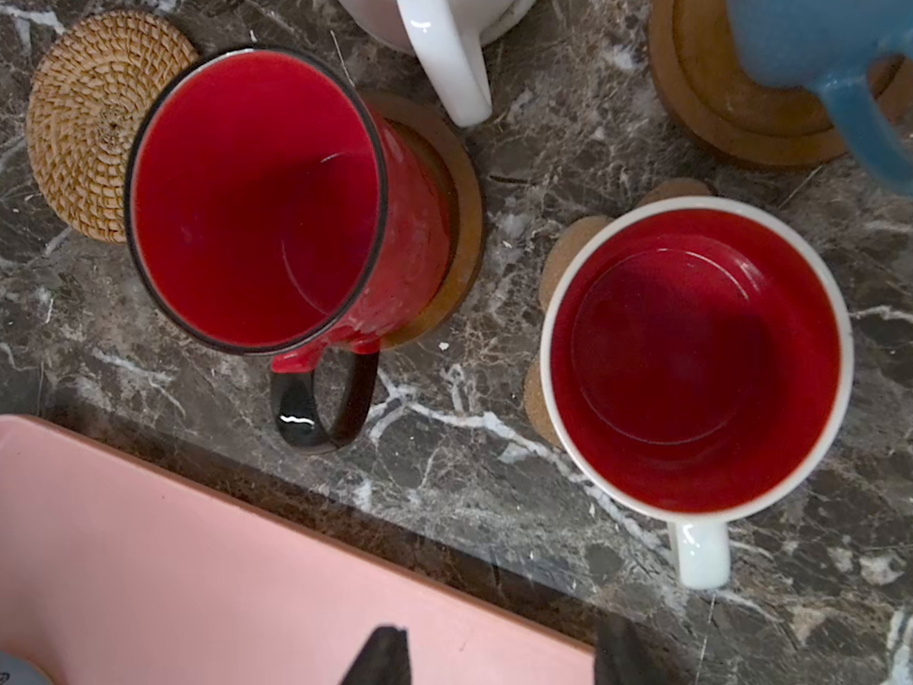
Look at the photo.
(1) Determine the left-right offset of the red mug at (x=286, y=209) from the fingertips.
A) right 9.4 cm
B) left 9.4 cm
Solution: B
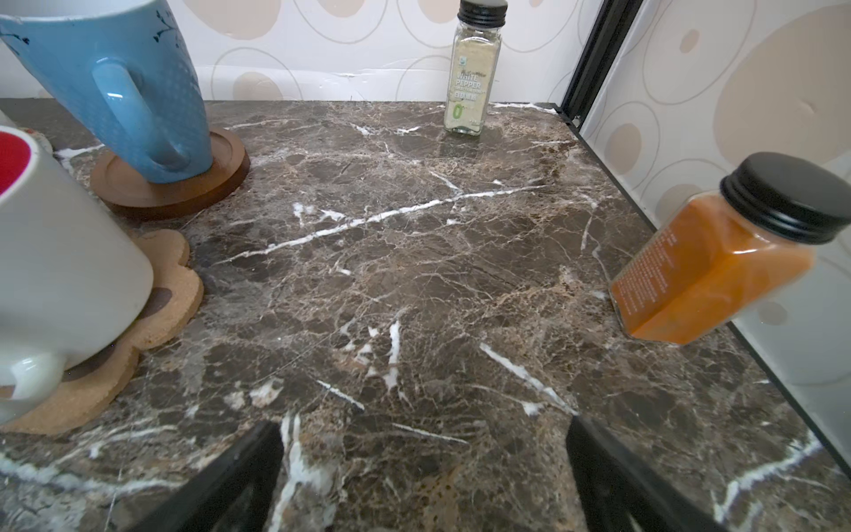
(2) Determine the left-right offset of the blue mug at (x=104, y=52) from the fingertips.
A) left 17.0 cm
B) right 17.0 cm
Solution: A
